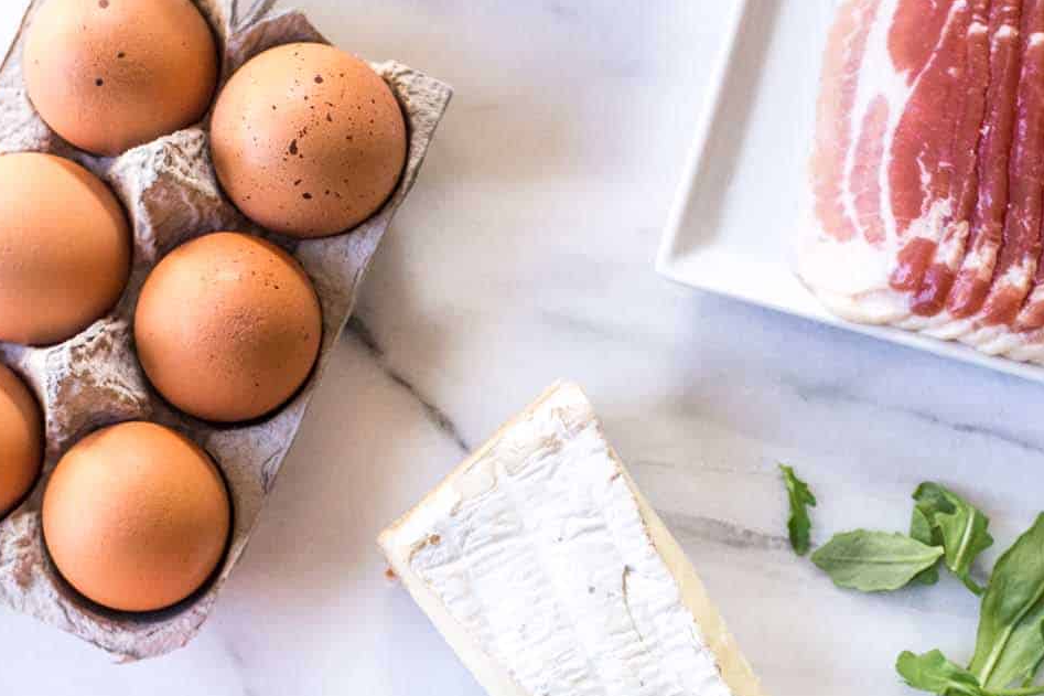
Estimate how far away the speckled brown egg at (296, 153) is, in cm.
63.4
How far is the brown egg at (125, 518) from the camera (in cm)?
62.9
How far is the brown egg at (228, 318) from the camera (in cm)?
63.3
